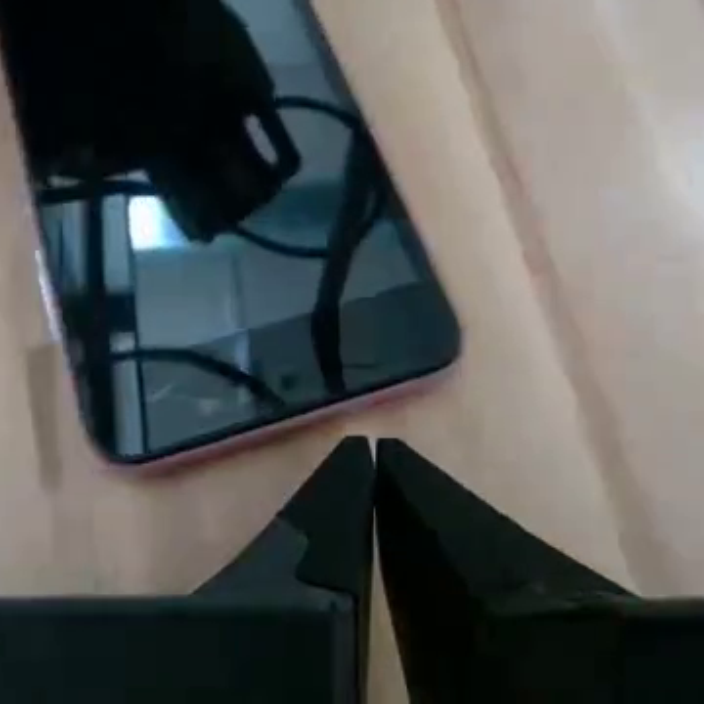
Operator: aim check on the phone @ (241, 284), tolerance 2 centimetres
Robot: No.
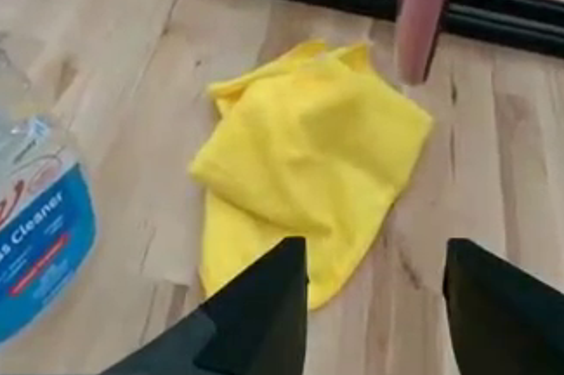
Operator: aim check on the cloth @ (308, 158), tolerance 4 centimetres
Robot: No.
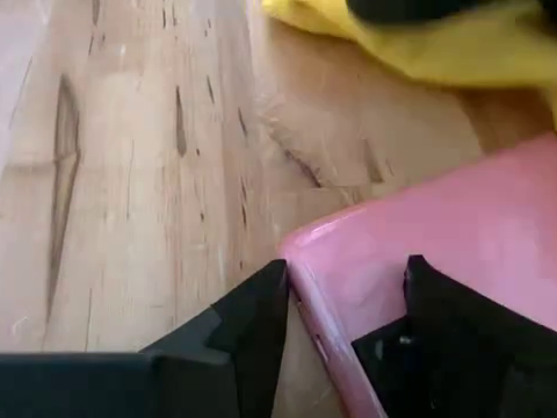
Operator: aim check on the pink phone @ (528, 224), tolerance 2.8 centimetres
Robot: No.
